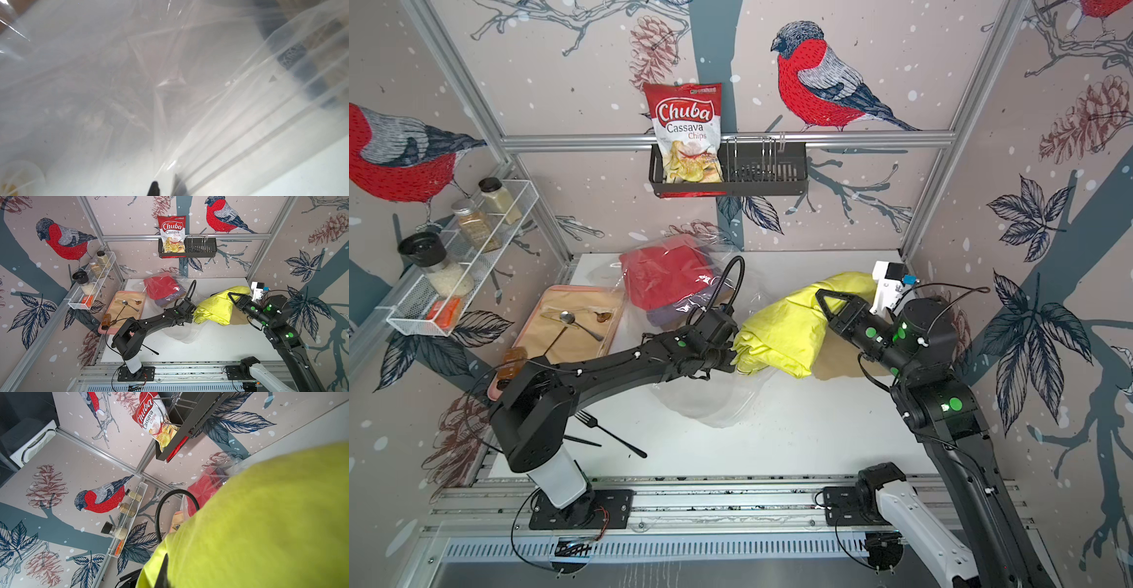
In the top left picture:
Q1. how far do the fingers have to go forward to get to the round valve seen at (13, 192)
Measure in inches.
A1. 1.4 in

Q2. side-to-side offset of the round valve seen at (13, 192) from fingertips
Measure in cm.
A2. 14.2 cm to the left

